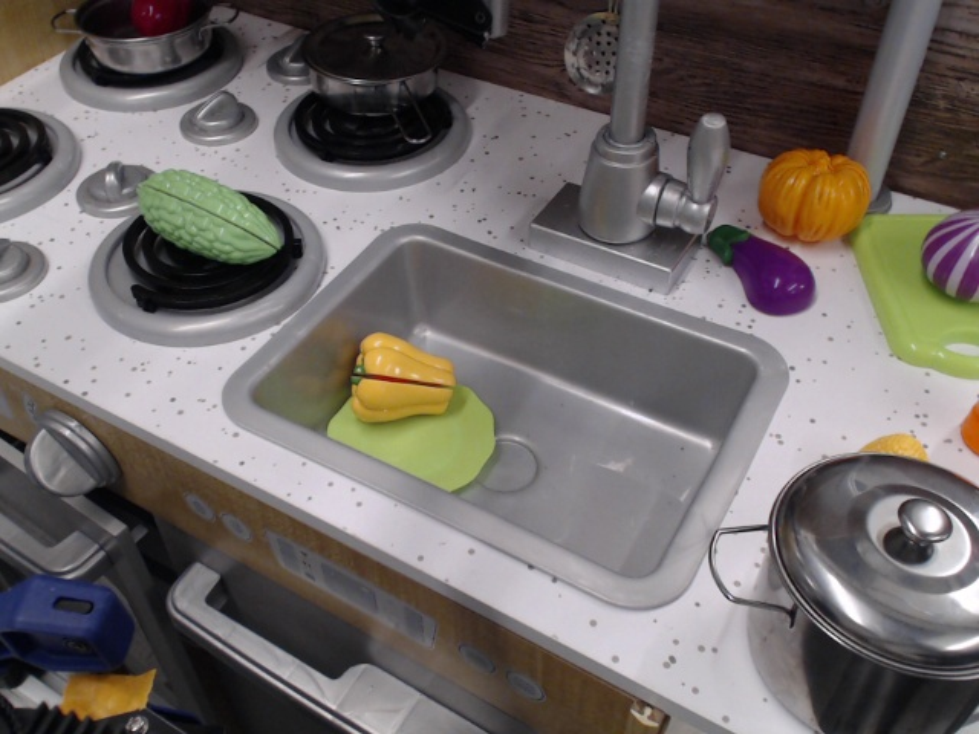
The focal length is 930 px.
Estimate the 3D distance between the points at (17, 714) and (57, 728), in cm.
1.3
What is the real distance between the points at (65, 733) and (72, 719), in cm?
0.4
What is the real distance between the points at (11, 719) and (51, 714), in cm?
1.1
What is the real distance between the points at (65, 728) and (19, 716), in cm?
1.4
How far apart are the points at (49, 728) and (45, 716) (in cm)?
0.4
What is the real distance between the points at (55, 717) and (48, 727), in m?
0.003
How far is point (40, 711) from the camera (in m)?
0.264
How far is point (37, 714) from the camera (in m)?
0.264
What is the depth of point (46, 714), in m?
0.264
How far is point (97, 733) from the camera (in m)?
0.260
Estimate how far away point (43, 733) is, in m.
0.260
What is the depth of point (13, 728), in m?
0.261
